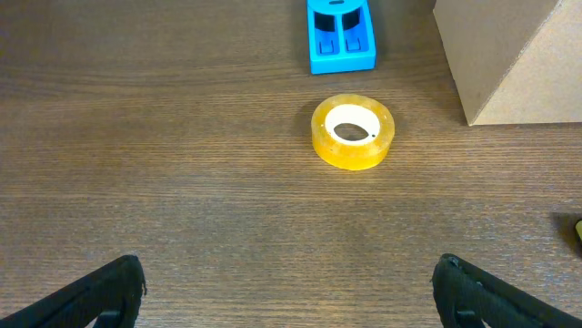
Estimate the camera's range to point (x=390, y=174).
=> 0.20 metres.
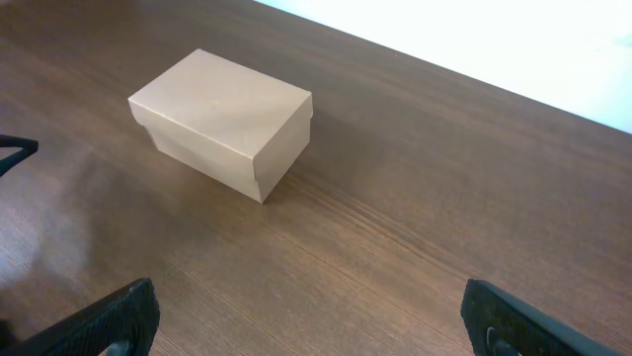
Estimate the camera's range to point (x=118, y=308).
=> 0.08 metres.
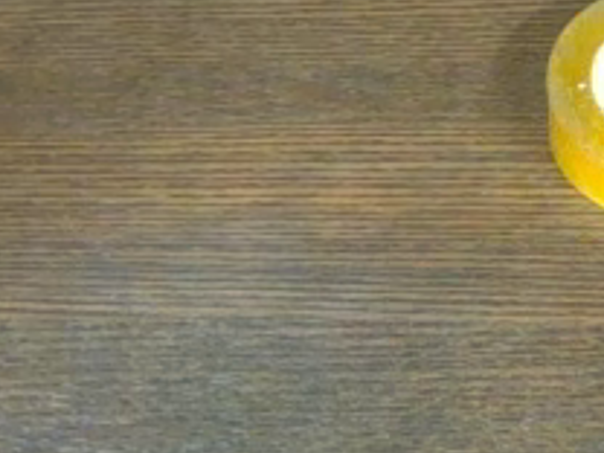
Estimate the camera's range to point (x=407, y=108).
=> 0.23 metres.
